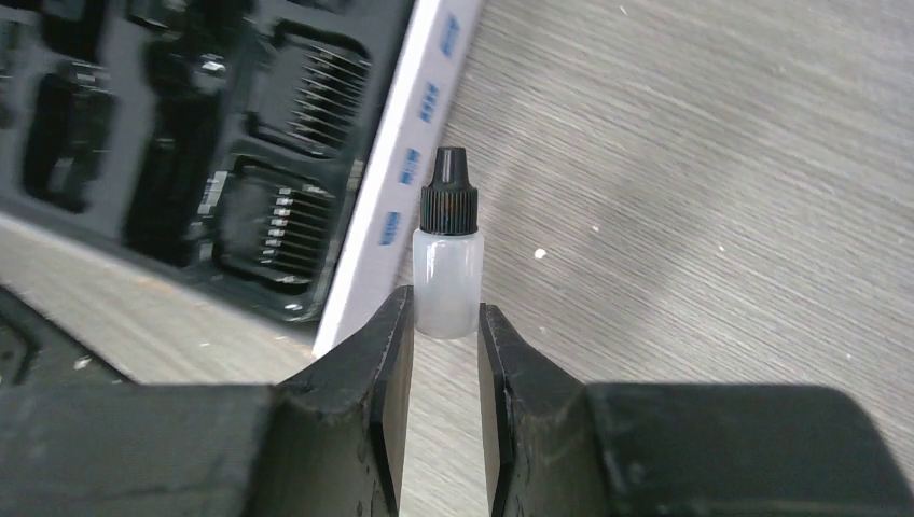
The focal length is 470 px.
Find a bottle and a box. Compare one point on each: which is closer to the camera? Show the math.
Bottle: pixel (448, 247), depth: about 12.6 cm
Box: pixel (220, 164), depth: about 21.2 cm
Comparison: 12.6 < 21.2
Closer to the camera: bottle
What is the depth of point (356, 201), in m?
0.189
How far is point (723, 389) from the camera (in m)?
0.034
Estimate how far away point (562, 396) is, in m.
0.076
